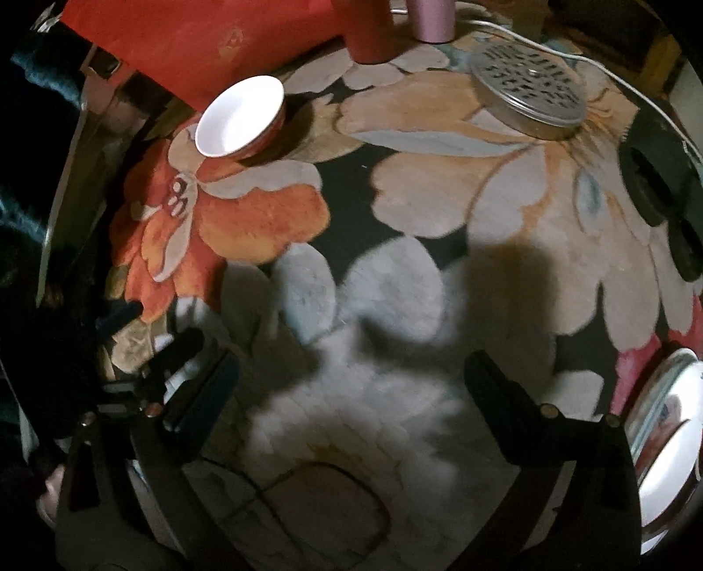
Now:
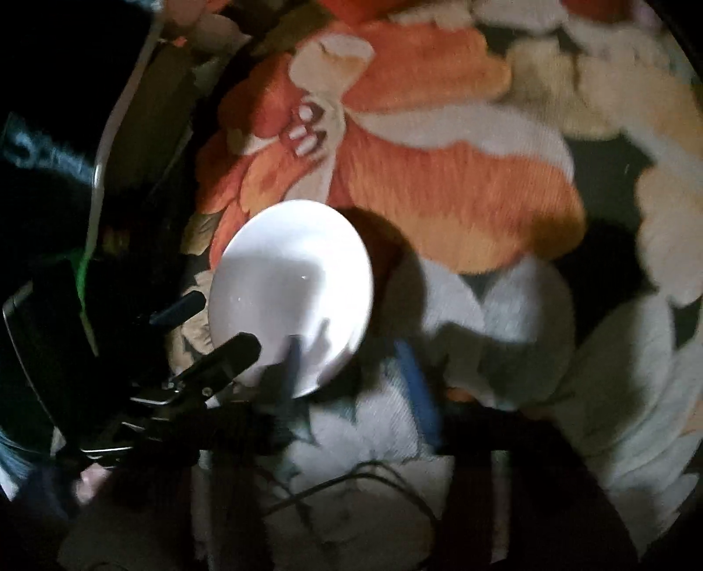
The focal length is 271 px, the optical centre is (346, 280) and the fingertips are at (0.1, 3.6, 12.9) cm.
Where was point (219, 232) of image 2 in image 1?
[129, 277]
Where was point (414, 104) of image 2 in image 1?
[232, 171]
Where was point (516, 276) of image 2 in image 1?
[286, 257]
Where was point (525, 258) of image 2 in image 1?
[291, 244]
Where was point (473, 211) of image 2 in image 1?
[261, 227]
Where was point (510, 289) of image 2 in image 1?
[284, 265]
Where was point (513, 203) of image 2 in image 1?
[283, 215]
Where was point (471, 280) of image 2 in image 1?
[262, 266]
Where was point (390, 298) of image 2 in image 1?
[223, 290]
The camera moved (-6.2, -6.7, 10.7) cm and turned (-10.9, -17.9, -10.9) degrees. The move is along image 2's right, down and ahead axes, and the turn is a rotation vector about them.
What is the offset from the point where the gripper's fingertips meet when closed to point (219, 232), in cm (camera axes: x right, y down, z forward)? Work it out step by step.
Match in image 1: (129, 277)
Lens distortion: too large to triangulate
Estimated depth ≈ 26.0 cm
Right of the camera ≈ -13.4 cm
Down from the camera ≈ -5.0 cm
From the fingertips = (right, down, depth) - fingertips = (-13.4, -5.0, 26.0) - (0.1, 3.6, 12.9) = (-13.5, -8.6, 13.1) cm
Between the fingers? no
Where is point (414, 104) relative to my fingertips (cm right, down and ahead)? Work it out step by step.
Match in image 1: (232, 171)
Lens distortion: too large to triangulate
Estimated depth ≈ 15.7 cm
Right of the camera ≈ 4.7 cm
Down from the camera ≈ -12.4 cm
From the fingertips = (right, down, depth) - fingertips = (4.7, -12.4, 15.7) - (0.1, 3.6, 12.9) = (4.6, -16.0, 2.8) cm
Between the fingers? no
